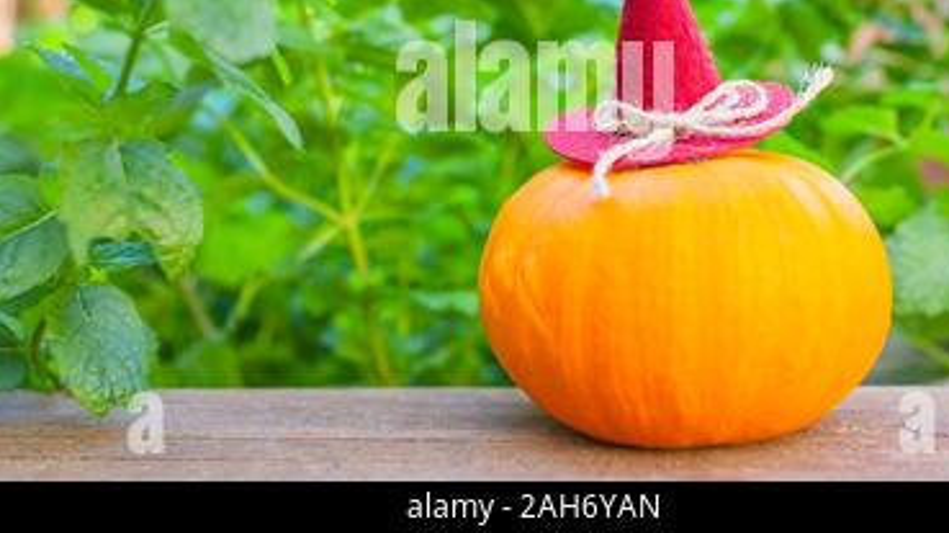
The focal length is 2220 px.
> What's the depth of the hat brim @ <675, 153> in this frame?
I'd say 25.4 inches.
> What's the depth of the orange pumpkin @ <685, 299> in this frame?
I'd say 24.3 inches.
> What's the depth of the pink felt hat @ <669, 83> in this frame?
I'd say 25.8 inches.
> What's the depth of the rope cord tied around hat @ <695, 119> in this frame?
I'd say 25.5 inches.
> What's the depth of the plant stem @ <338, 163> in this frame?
I'd say 33.4 inches.
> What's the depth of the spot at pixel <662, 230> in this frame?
I'd say 24.5 inches.
